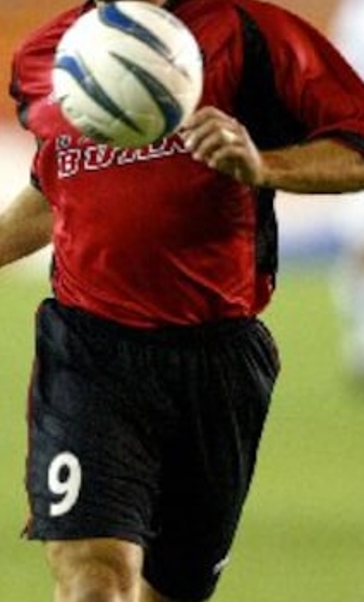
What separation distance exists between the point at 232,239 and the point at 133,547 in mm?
887

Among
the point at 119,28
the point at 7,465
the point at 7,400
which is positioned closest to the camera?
the point at 119,28

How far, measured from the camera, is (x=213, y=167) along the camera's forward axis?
1107 cm

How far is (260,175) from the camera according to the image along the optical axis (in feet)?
37.0

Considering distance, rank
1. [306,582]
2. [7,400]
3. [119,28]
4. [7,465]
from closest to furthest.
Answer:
1. [119,28]
2. [306,582]
3. [7,465]
4. [7,400]

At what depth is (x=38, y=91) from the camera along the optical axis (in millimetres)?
12886

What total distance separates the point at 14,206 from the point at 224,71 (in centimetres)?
118

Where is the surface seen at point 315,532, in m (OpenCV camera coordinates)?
(0.60, 1.04, 26.70)

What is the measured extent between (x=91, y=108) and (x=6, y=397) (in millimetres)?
27129

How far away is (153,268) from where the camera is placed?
12454 millimetres

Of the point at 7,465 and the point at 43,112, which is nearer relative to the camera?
the point at 43,112

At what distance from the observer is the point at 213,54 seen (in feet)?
40.4

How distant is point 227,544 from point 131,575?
107 cm

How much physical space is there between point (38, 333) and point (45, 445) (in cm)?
50

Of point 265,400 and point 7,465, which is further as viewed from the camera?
point 7,465

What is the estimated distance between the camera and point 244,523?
2749 centimetres

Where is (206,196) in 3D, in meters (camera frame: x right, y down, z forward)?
(0.05, -0.22, 12.40)

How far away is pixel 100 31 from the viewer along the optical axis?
11521mm

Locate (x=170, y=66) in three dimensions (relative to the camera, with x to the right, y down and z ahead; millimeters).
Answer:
(-21, -450, 11419)

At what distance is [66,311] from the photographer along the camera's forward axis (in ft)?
41.5

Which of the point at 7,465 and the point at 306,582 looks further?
the point at 7,465

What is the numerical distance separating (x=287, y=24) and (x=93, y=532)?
1235 millimetres

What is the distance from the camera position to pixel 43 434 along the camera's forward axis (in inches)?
487
